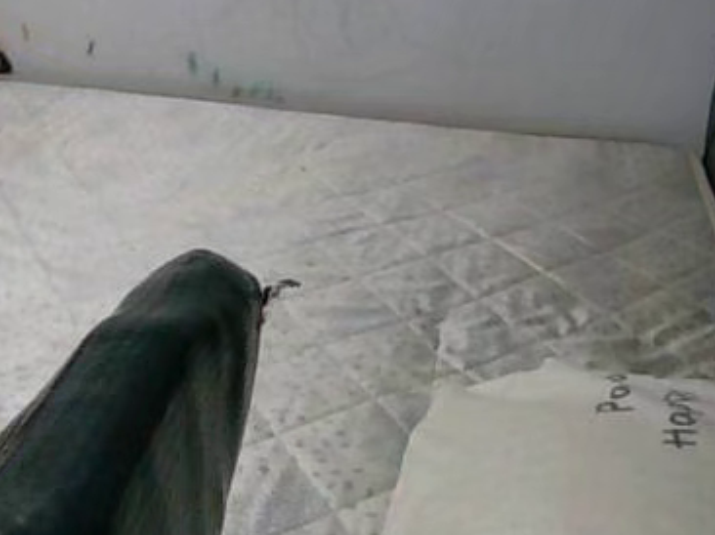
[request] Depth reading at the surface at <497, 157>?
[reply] 46 inches
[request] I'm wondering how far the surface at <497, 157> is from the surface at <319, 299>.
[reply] 18 inches
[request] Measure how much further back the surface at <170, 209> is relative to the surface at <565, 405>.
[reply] 20 inches
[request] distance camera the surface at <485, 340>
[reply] 31 inches
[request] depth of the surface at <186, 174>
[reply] 44 inches
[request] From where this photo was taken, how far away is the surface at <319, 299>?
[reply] 33 inches
